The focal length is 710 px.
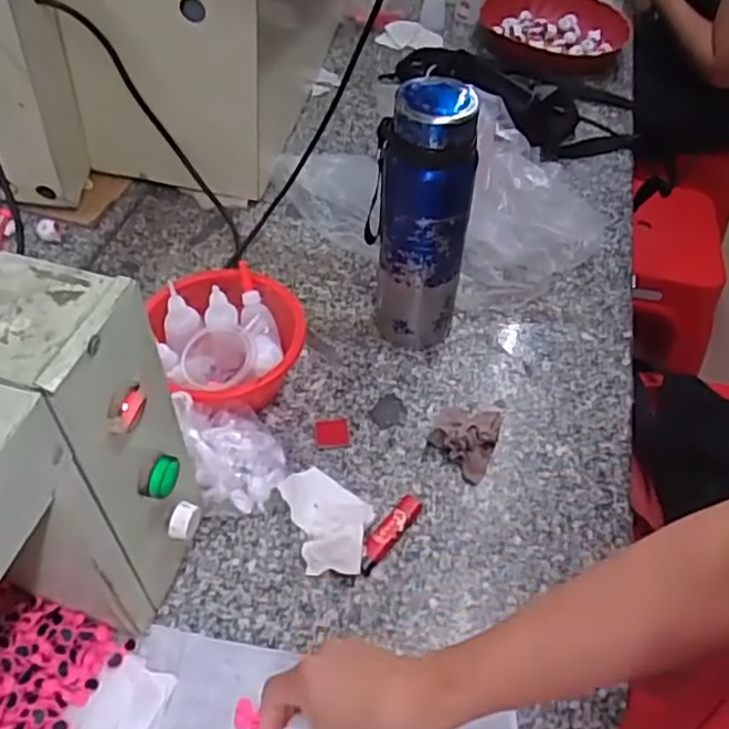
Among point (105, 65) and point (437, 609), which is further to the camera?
point (105, 65)

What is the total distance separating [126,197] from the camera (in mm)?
872

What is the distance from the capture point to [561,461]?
66.2cm

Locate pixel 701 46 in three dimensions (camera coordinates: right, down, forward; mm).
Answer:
(600, -564, 1186)

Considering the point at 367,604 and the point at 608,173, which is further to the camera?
the point at 608,173

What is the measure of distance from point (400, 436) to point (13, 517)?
0.372m

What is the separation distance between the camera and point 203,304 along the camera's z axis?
714 mm

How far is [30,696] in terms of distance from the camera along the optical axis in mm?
507

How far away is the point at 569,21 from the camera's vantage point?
1121 millimetres

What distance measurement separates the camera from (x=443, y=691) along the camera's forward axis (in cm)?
41.3

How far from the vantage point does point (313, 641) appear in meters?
0.565

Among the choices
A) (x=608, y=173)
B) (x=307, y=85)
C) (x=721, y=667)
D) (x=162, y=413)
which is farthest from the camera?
(x=307, y=85)

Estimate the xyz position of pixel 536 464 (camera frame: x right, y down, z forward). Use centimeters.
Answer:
(15.9, 9.2, 66.0)

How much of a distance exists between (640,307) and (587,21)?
486mm

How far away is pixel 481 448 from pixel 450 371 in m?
0.103

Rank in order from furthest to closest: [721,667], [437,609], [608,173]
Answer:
[608,173], [437,609], [721,667]

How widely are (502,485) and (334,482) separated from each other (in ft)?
0.491

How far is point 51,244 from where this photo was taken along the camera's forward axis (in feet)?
2.686

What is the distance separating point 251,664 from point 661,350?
98.5cm

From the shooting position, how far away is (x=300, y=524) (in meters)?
0.621

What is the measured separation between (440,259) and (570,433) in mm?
212

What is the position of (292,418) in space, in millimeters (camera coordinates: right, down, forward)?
(-67, 49, 687)

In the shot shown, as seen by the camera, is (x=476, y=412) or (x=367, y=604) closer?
(x=367, y=604)
